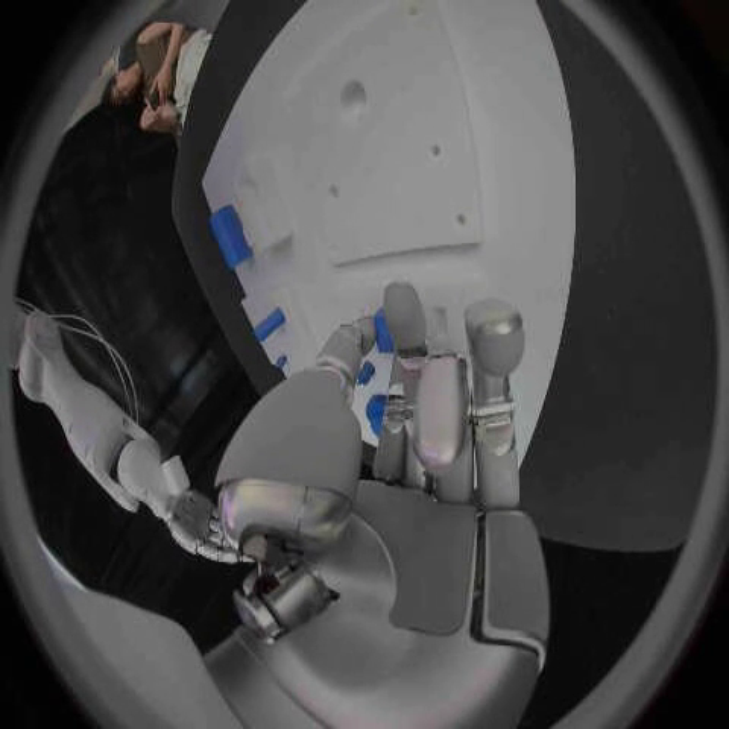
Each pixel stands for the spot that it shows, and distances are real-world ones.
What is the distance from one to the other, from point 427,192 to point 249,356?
19.81 inches

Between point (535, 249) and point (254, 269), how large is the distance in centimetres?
28.5

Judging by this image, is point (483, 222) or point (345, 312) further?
point (345, 312)

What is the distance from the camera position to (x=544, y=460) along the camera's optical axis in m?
0.146

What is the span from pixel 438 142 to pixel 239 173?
0.570ft

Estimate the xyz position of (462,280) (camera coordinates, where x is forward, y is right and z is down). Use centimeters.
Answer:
(10.8, 5.5, -3.9)

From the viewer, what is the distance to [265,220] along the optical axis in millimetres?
148

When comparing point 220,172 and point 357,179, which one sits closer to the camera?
point 357,179

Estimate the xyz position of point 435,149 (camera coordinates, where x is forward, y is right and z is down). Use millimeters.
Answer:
(78, 34, -85)

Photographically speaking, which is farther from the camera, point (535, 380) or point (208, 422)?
point (208, 422)

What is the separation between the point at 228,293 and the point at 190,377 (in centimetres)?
75.2

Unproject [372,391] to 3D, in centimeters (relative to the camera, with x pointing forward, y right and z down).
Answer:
(22.7, 0.6, 2.3)

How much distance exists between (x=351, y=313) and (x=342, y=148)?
0.332 ft

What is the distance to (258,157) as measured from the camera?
0.125 m

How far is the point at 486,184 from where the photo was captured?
0.261ft

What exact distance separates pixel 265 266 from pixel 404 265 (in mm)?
176

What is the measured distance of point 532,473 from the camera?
16.3 cm

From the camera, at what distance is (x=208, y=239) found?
290 millimetres

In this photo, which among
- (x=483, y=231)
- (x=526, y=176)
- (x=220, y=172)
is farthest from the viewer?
(x=220, y=172)

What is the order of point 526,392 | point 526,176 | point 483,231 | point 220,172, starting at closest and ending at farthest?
1. point 526,176
2. point 483,231
3. point 526,392
4. point 220,172

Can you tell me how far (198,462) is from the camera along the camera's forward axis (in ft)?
2.673

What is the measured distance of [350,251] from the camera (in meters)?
0.137

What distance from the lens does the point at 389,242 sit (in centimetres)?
11.9
